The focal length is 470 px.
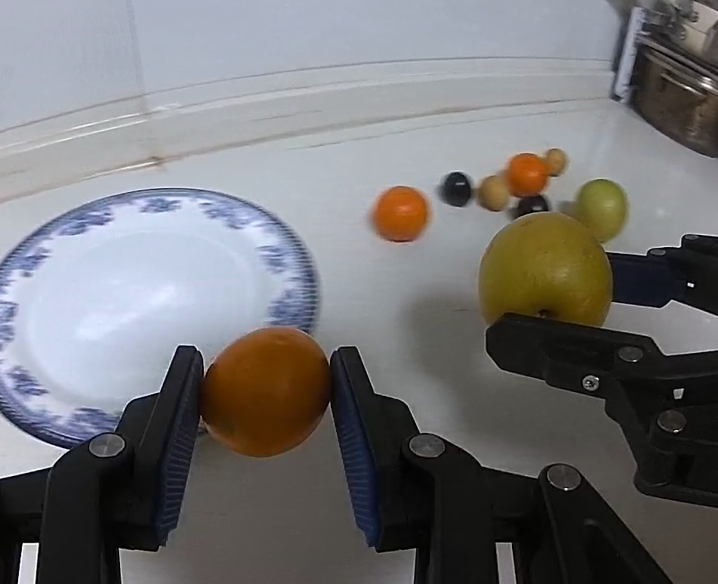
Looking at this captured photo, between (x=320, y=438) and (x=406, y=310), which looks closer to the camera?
(x=320, y=438)

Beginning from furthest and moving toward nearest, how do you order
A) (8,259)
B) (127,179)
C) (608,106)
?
(608,106) → (127,179) → (8,259)

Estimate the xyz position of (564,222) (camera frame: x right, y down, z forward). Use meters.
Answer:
(0.072, -0.022, 0.150)

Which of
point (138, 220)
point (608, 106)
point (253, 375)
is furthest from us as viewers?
point (608, 106)

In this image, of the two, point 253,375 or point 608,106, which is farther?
point 608,106

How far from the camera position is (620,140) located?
53.7cm

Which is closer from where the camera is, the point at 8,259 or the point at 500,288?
the point at 500,288

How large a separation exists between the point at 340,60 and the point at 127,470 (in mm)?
443

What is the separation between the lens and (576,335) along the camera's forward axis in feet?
0.42

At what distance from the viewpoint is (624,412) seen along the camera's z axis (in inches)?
4.25

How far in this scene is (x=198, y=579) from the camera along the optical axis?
6.37 inches

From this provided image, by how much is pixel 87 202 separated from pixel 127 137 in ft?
0.24

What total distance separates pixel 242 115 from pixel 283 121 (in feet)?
0.14

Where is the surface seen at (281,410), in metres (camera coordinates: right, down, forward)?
(-0.018, 0.029, 0.108)

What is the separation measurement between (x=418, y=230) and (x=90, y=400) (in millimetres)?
239

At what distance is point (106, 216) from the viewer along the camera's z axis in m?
0.31

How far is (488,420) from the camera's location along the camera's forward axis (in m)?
0.24

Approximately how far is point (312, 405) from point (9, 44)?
37.6 centimetres

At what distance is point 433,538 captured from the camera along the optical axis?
0.07 metres

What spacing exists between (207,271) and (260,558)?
0.597 ft

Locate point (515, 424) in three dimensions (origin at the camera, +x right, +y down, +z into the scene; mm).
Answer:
(87, 73, 237)

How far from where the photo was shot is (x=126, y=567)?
0.518ft

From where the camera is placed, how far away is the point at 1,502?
58 mm
